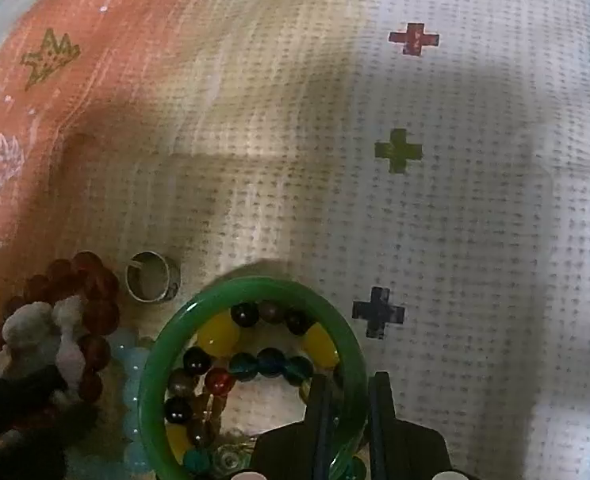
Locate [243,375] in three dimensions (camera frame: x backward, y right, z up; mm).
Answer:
(-153, -17, -43)

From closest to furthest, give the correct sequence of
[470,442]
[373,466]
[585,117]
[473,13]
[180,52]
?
[373,466] < [470,442] < [585,117] < [473,13] < [180,52]

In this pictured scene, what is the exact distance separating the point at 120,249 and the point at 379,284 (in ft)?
0.33

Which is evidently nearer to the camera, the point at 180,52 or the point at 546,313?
the point at 546,313

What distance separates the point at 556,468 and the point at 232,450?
101 millimetres

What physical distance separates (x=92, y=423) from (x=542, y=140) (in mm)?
189

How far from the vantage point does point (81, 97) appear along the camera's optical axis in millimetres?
214

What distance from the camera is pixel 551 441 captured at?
121 millimetres

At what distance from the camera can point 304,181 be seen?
0.561 feet

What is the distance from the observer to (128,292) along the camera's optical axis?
175 mm

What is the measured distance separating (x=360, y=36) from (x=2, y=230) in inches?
7.07

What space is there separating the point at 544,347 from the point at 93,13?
0.881 feet

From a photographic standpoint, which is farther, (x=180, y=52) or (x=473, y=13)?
(x=180, y=52)

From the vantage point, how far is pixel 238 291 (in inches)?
6.10

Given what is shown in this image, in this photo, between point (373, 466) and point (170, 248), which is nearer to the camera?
point (373, 466)

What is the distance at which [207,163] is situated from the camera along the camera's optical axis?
0.18 metres

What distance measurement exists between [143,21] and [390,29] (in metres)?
0.12

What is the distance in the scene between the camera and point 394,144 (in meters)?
0.17

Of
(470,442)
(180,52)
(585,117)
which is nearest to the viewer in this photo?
(470,442)

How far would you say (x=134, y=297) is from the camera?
0.17 metres

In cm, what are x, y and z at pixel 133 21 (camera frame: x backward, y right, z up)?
(-22.6, -8.6, 11.3)

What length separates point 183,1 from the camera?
22.4cm

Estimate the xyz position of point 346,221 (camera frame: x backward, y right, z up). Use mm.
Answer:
(-163, 17, 6)
